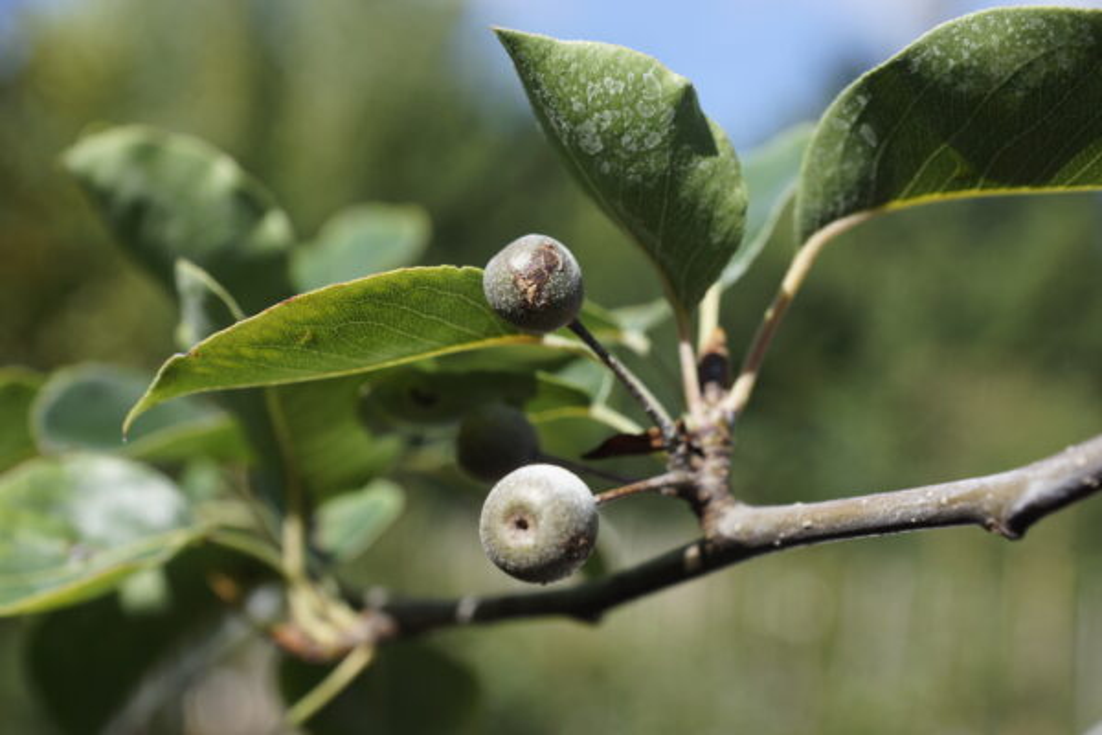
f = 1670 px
Depth estimate for the spot at pixel (1049, 140), please. Report lengths in centimeters. Tell me briefly.
Answer: Approximately 18.6 centimetres.
I'd like the distance from the camera to the small round fruit at (539, 524). Report lengths in centimeters. Answer in a sentence.
Answer: That's 16.9 centimetres.
What's the camera depth reading for the sunlit leaf at (342, 333) in centimeters? Answer in a sentence.
Answer: It's 18.0 centimetres away.
The sunlit leaf at (342, 333) and the small round fruit at (539, 524): distance in centimeters? Tell me briefly.
Answer: Somewhere around 3.1 centimetres.
Does the gap between the lens and the thin stem at (781, 307) exceed 10 centimetres?
Answer: Yes.
